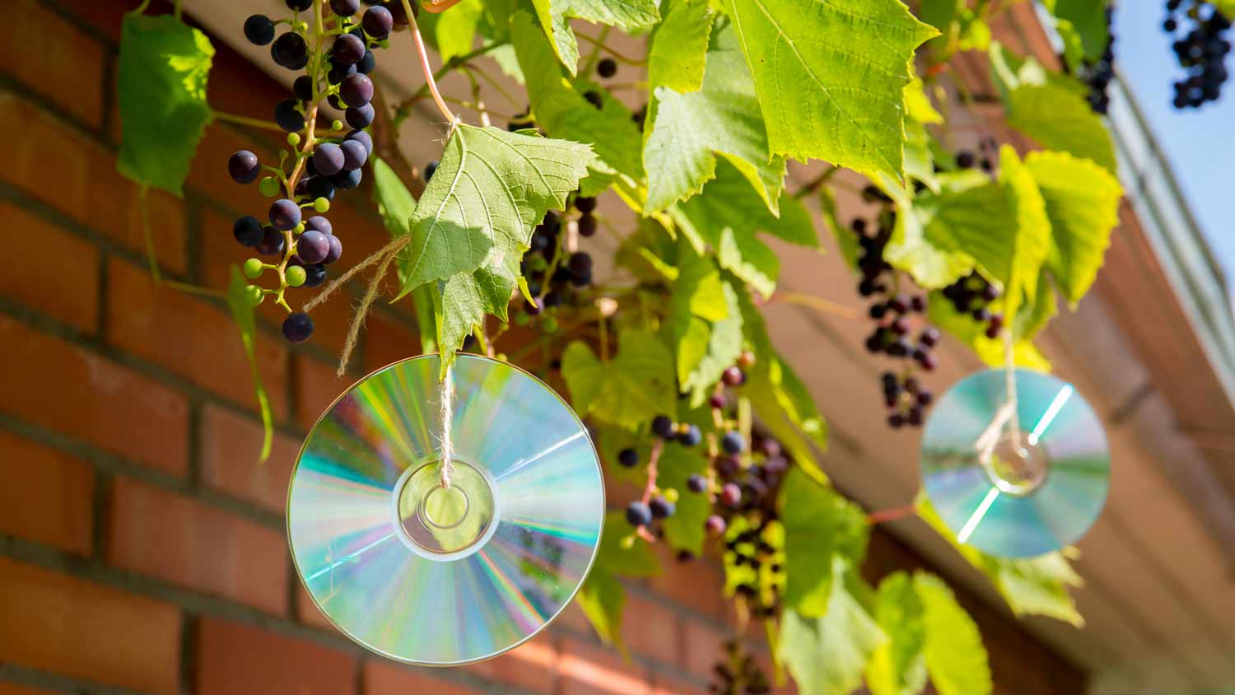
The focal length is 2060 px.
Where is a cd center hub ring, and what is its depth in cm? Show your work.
Position in the image: (445, 510)
Edge pixels: (390, 510), (499, 511)
Size in the image = √((499 - 390)² + (511 - 510)²) = 109 px
True size ≈ 4.1 cm
Depth = focal length × true size / size in the image = 2060 × 4.1 / 109 = 77.5 cm
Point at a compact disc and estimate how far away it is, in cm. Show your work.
Position in the image: (434, 529)
Edge pixels: (300, 576), (592, 443)
Size in the image = √((592 - 300)² + (576 - 443)²) = 321 px
True size ≈ 12.2 cm
Depth = focal length × true size / size in the image = 2060 × 12.2 / 321 = 78.3 cm
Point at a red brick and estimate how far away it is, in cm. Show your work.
Position in the image: (197, 546)
Edge pixels: (109, 510), (286, 583)
Size in the image = √((286 - 109)² + (583 - 510)²) = 191 px
True size ≈ 10.1 cm
Depth = focal length × true size / size in the image = 2060 × 10.1 / 191 = 108.9 cm
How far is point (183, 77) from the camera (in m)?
0.947
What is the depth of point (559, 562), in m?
0.792
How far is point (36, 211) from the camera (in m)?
1.032
